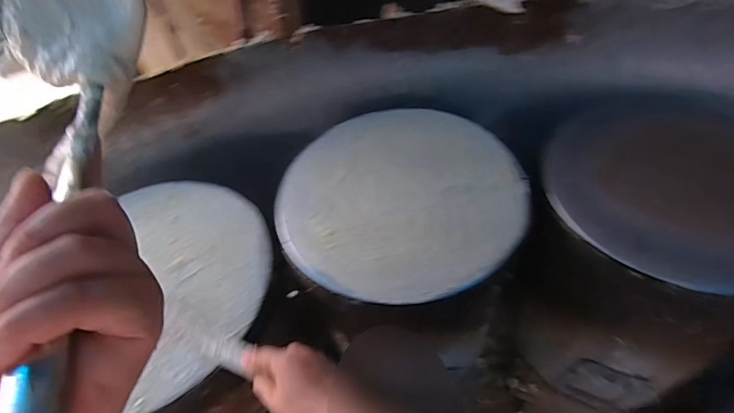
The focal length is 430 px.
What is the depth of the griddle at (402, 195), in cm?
65.2
